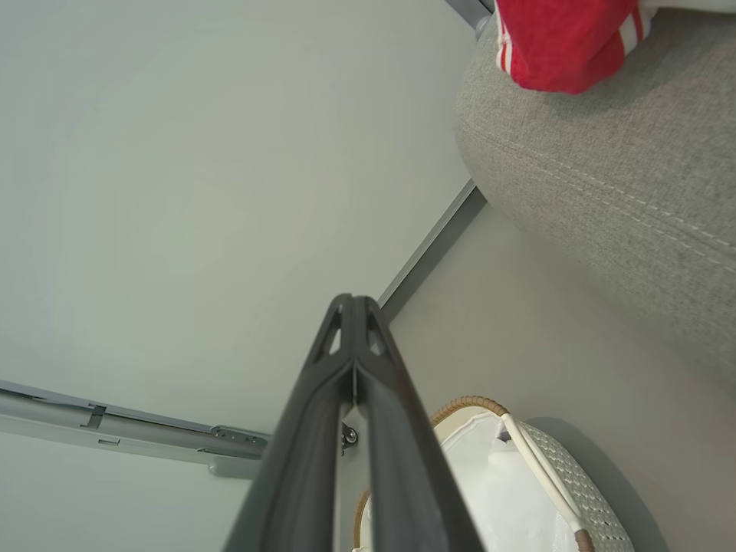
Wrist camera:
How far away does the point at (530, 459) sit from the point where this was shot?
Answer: 34.0cm
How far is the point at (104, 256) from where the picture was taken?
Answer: 58.3cm
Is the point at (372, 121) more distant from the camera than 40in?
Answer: no
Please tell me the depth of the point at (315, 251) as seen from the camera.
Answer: 68.7cm
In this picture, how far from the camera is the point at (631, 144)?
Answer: 18.6cm
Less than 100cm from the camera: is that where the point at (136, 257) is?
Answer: yes
